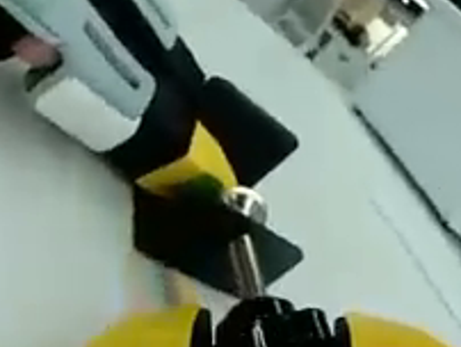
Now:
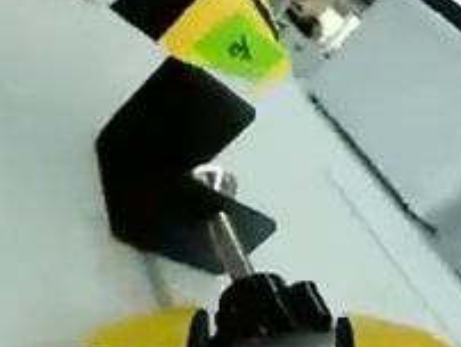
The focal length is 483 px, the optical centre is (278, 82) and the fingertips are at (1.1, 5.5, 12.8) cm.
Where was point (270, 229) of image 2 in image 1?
[296, 259]
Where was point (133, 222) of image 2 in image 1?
[157, 241]
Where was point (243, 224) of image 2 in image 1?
[266, 251]
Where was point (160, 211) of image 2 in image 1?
[184, 229]
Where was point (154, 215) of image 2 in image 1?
[179, 236]
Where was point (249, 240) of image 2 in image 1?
[272, 269]
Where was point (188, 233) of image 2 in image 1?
[209, 253]
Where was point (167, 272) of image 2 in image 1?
[181, 281]
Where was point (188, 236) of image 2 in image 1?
[209, 255]
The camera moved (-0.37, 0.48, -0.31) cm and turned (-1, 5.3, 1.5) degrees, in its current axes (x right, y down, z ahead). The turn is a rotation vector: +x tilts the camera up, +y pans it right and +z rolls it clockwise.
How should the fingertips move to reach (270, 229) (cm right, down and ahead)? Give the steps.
In image 1: (296, 259)
Lens distortion: too large to triangulate
Estimated depth: about 16.4 cm
Right of the camera = (x - centre x) * depth / focal length = (270 - 278) * 16.4 / 483 = -0.3 cm
Down from the camera = (y - centre y) * depth / focal length = (229 - 82) * 16.4 / 483 = 5.0 cm
Offset = (right, down, depth) - fingertips = (-0.3, 5.0, 16.4) - (1.1, 5.5, 12.8) = (-1.4, -0.5, 3.6) cm
Between the fingers? no
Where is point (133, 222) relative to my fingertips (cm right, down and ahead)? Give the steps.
In image 1: (157, 241)
Lens distortion: too large to triangulate
Estimated depth: about 14.2 cm
Right of the camera: about -4.5 cm
Down from the camera: about 4.4 cm
Offset = (right, down, depth) - fingertips = (-4.5, 4.4, 14.2) - (1.1, 5.5, 12.8) = (-5.6, -1.1, 1.4) cm
Between the fingers? no
